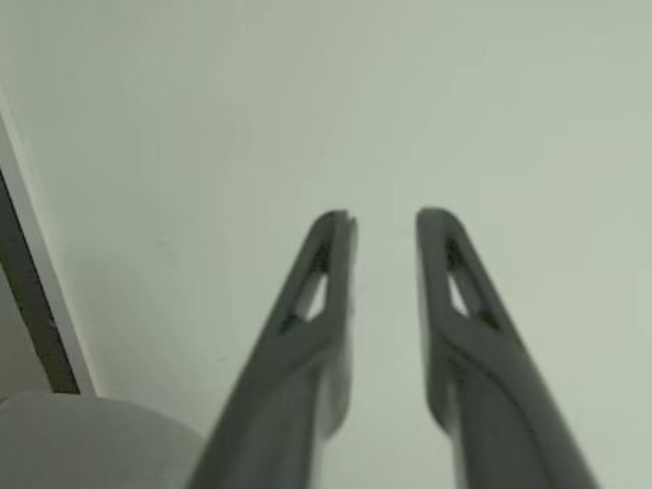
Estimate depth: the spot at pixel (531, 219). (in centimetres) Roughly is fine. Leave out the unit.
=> 73
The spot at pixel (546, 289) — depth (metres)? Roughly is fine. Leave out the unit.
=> 0.79
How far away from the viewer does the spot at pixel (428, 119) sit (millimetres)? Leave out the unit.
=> 671
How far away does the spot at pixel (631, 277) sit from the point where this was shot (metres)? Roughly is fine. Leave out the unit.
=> 0.77
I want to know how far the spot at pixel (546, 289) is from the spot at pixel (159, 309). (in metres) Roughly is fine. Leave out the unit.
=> 0.48
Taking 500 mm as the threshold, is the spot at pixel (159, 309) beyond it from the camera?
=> yes
